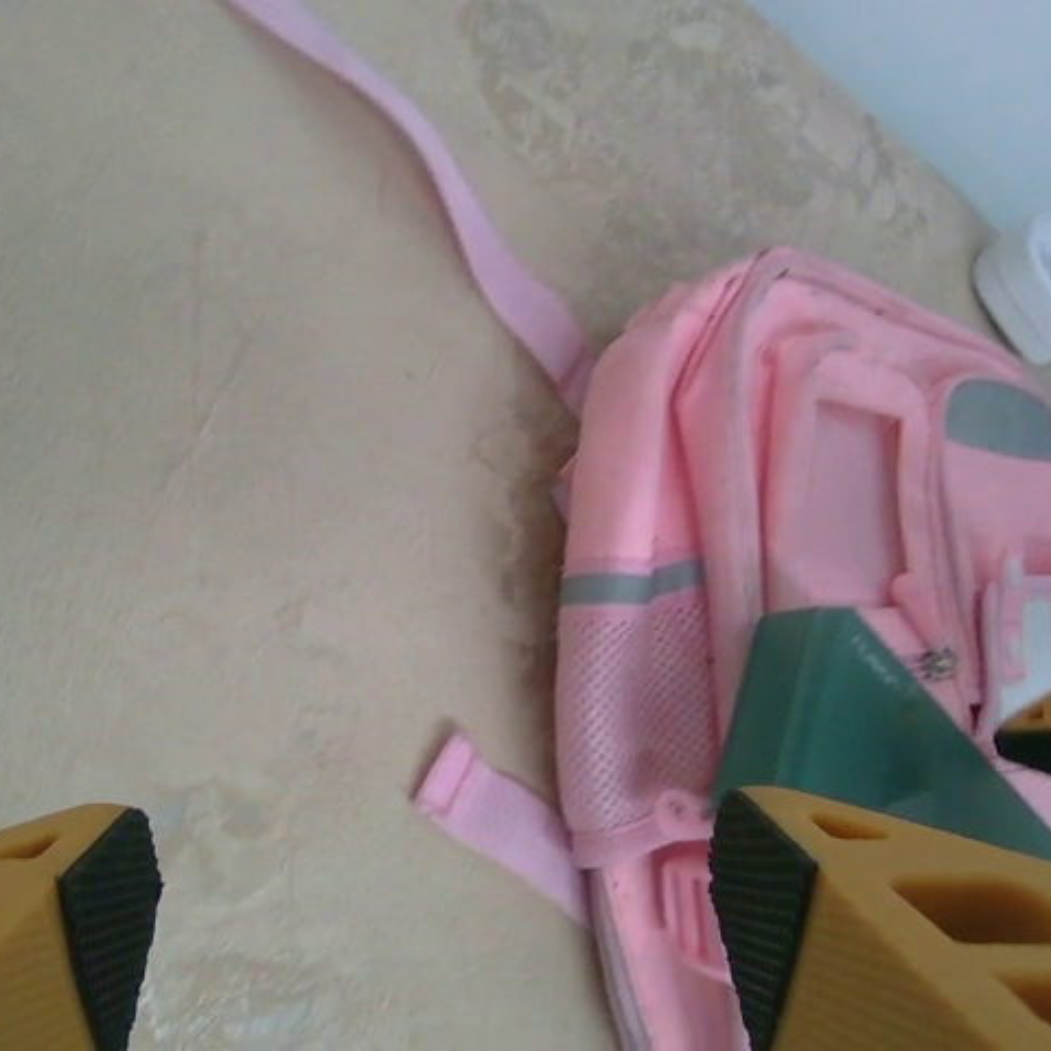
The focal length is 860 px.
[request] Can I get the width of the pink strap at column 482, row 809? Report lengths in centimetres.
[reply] 2.5
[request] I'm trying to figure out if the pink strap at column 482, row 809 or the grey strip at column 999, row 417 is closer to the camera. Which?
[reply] pink strap
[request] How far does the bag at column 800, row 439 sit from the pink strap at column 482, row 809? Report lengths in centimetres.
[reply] 15.9
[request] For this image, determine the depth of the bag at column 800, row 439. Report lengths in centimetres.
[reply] 28.2
